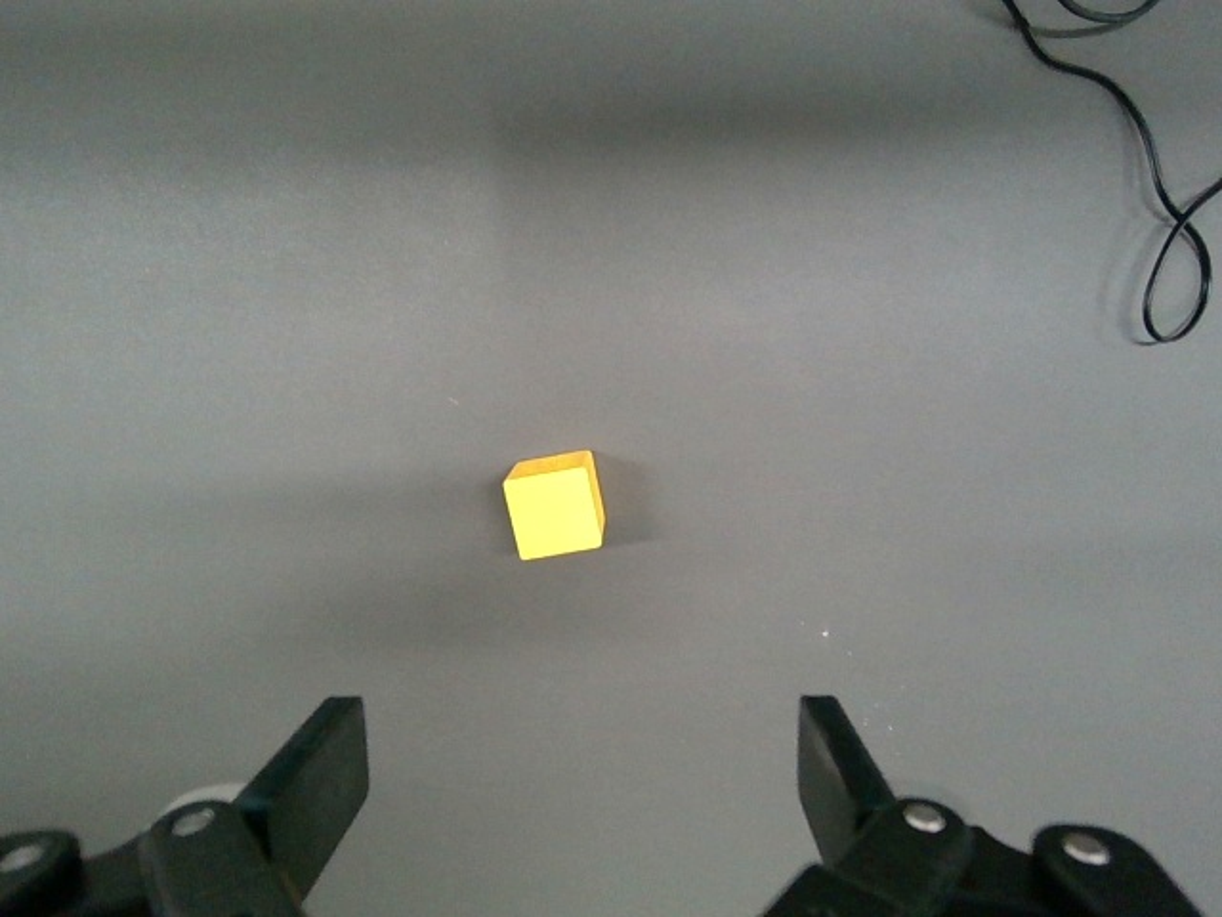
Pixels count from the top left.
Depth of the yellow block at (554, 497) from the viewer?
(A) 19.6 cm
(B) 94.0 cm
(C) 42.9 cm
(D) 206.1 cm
C
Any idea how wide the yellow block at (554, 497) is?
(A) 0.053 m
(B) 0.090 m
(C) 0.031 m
A
